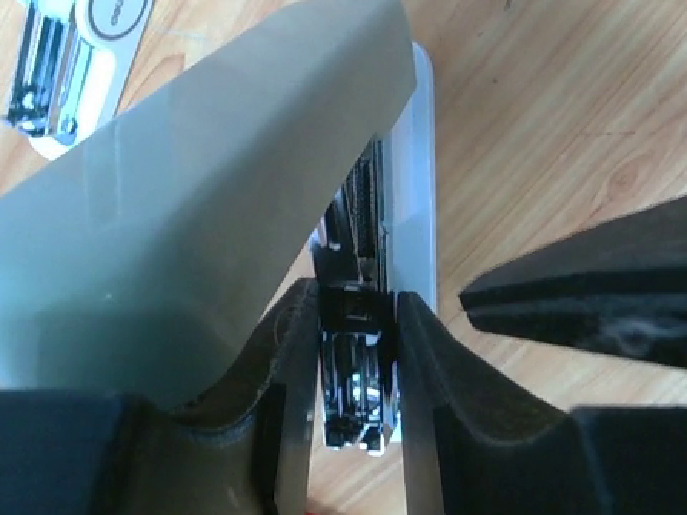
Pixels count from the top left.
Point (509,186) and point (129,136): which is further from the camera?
point (509,186)
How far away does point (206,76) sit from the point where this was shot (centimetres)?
9.1
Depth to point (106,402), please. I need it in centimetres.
3.6
